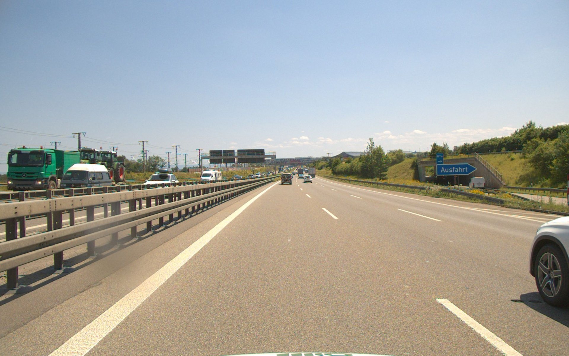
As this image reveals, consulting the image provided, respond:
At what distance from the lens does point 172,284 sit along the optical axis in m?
6.64

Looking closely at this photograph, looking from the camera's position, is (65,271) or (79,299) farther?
(65,271)

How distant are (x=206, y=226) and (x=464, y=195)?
83.6 ft

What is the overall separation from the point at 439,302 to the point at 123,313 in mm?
3704

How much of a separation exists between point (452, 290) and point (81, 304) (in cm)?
474

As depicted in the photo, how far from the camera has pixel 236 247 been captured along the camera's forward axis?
1022 cm

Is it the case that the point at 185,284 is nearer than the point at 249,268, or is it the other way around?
the point at 185,284

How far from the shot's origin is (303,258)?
349 inches

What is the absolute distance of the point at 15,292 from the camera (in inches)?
238

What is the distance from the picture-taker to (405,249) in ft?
33.5

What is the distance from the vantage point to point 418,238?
475 inches

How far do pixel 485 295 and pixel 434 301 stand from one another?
0.79 metres

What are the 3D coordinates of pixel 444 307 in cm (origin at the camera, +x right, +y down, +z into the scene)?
(182, 148, 559)

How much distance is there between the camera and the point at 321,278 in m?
7.13

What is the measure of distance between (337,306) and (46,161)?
34913 mm

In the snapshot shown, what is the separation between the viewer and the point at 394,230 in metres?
13.8

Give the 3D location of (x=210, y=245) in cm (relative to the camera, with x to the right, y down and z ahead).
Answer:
(-170, 145, 1037)

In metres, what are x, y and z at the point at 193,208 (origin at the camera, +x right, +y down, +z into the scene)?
(-3.92, 1.31, 19.57)

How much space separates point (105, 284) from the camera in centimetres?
659

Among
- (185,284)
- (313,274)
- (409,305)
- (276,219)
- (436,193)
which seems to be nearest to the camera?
(409,305)

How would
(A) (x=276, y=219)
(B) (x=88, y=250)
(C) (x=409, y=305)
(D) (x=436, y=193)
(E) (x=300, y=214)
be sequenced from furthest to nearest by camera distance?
(D) (x=436, y=193)
(E) (x=300, y=214)
(A) (x=276, y=219)
(B) (x=88, y=250)
(C) (x=409, y=305)

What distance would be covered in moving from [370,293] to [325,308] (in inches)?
38.6

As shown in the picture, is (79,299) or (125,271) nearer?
(79,299)
